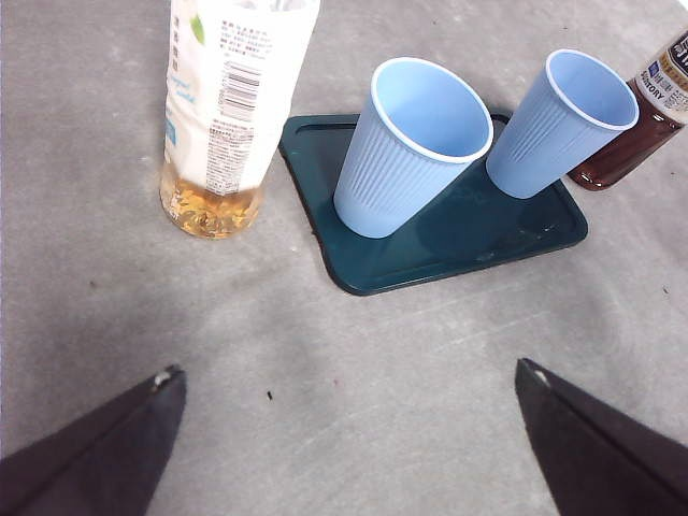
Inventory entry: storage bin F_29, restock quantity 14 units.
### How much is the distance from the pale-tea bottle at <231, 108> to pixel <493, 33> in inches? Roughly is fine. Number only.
19

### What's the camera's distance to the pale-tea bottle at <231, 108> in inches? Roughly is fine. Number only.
9

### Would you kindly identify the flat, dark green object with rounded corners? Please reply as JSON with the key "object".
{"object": "tray"}

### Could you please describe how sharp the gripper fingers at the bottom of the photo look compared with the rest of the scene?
The gripper fingers look blurry, while the rest of the scene is fairly sharp.

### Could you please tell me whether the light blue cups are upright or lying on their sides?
They are upright.

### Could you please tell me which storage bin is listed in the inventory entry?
F_29

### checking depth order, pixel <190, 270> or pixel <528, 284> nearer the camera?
pixel <190, 270>

